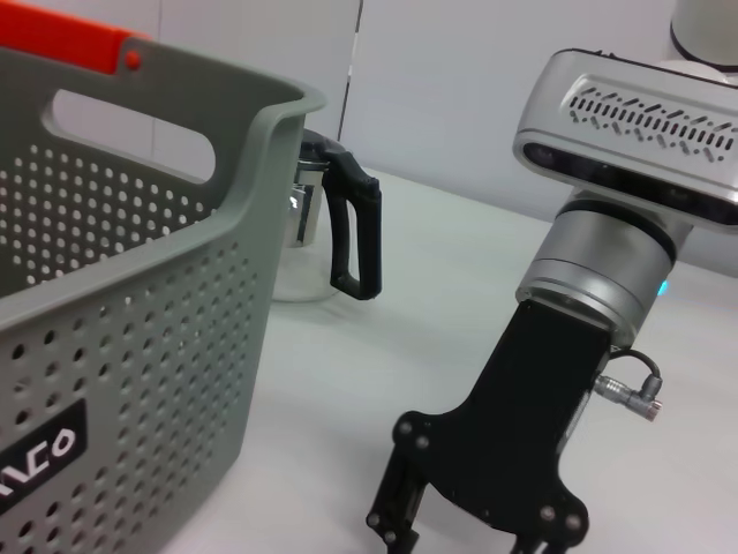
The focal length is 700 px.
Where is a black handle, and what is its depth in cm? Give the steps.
Pixel: (347, 184)
Edges: (349, 153), (361, 299)
Span in the image = √((361 − 349)² + (299 − 153)²) = 146 px
Actual span ≈ 10.8 cm
Distance = focal length × actual span / span in the image = 700 × 10.8 / 146 = 51.8 cm
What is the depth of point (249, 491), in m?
0.353
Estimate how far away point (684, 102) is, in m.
0.256
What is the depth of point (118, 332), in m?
0.220
